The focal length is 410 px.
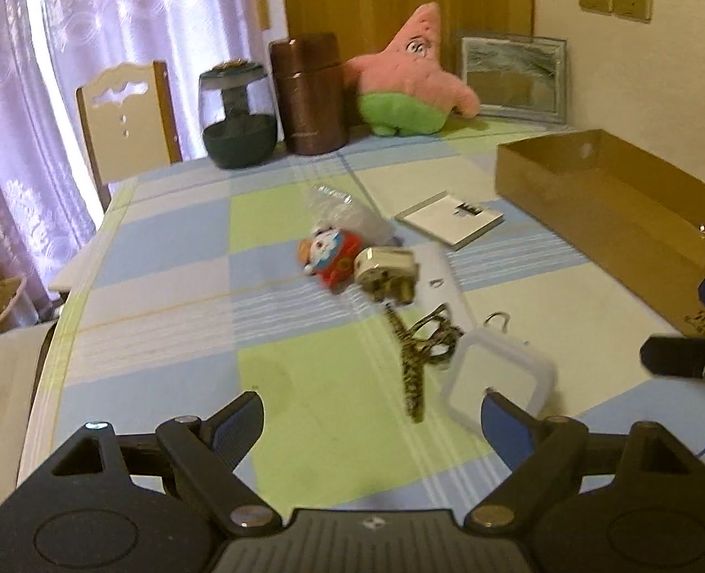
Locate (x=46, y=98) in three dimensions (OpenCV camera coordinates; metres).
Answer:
(-1.133, -0.694, 1.076)

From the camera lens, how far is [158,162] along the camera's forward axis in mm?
1146

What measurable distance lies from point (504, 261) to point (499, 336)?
16.6cm

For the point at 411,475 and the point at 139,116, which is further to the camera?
the point at 139,116

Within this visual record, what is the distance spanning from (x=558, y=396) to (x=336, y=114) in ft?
1.731

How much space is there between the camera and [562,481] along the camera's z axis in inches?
2.73

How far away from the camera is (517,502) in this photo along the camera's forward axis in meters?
0.061

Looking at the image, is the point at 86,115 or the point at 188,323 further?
the point at 86,115

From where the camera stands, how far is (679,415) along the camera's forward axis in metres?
0.215

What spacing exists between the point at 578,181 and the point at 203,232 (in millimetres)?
490

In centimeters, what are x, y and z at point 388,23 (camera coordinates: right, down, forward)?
(5.7, -46.3, 61.4)

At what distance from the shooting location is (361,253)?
338mm

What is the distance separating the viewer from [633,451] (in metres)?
0.069

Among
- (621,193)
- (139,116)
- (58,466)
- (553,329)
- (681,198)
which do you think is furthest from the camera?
(139,116)

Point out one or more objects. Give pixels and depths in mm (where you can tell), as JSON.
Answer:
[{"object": "checked tablecloth", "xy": [175, 301], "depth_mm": 371}, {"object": "cardboard box", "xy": [633, 213]}]

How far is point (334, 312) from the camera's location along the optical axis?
0.345m

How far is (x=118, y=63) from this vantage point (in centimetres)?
112.4

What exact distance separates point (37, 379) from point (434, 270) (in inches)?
32.03
